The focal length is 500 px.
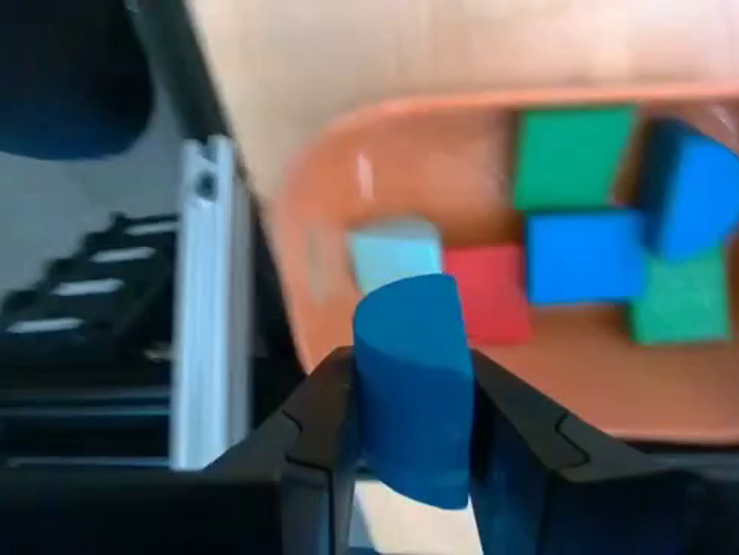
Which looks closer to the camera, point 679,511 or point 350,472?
point 679,511

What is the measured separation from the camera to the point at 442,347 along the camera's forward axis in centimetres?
8.5

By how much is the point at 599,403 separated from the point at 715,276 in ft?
0.18

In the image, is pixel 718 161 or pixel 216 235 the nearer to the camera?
pixel 718 161

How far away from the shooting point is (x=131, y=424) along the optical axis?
10.63 inches

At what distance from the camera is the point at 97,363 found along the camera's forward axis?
0.894 ft

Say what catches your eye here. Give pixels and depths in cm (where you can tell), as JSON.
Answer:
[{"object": "orange plastic bin", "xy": [327, 232]}, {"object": "blue rounded wooden block", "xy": [413, 387], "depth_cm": 8.2}]

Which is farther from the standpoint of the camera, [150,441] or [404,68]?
[150,441]

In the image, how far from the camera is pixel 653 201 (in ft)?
0.52

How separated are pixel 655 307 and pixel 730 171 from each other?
0.171ft

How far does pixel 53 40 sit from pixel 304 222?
123mm

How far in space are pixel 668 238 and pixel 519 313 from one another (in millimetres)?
56

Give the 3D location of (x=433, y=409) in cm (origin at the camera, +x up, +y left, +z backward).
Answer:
(-2.2, -1.0, -8.3)

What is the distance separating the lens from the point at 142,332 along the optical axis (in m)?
0.26

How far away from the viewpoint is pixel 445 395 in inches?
3.22

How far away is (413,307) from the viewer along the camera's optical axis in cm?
9.7

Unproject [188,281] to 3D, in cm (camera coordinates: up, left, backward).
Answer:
(-0.1, 7.0, -19.3)

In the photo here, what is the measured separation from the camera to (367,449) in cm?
9.1
